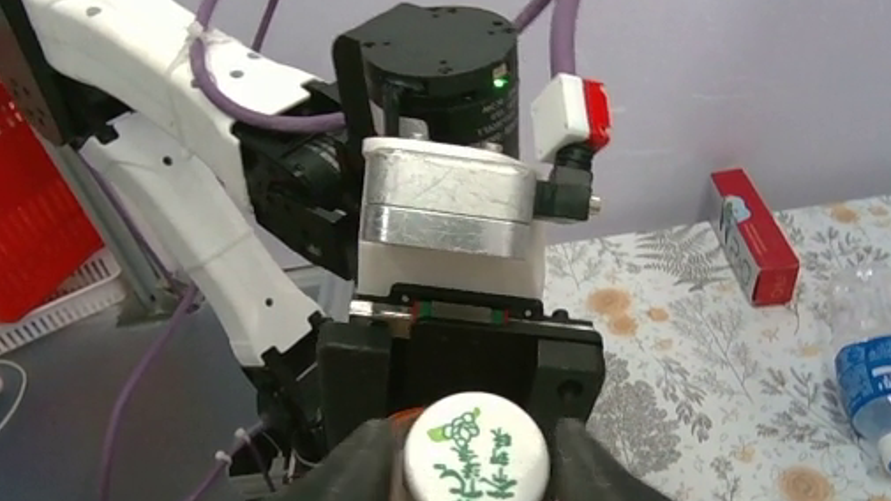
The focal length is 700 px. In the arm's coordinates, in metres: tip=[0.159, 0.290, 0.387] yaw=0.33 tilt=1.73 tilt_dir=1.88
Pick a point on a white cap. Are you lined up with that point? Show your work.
White cap: at (473, 456)
Where the gripper would land, going straight down: (474, 433)
Offset right in the image ≈ 0.001 m
Offset up in the image ≈ -0.012 m
Image right, in the arm's axes = (cos(yaw), sin(yaw)) = (cos(0.33), sin(0.33)) = (0.946, 0.324)
Image up, in the arm's axes = (-sin(yaw), cos(yaw)) = (-0.324, 0.946)
Move = offset right · image right + offset up · image up = 0.001 · (0.946, 0.324) + (-0.012) · (-0.324, 0.946) = (0.005, -0.011) m
New position = tip + move = (0.159, 0.290) + (0.005, -0.011) = (0.164, 0.279) m
Distance to move = √(0.005² + (-0.011)²) = 0.012 m
Lined up (within 0.02 m)? 0.012 < 0.02, so yes
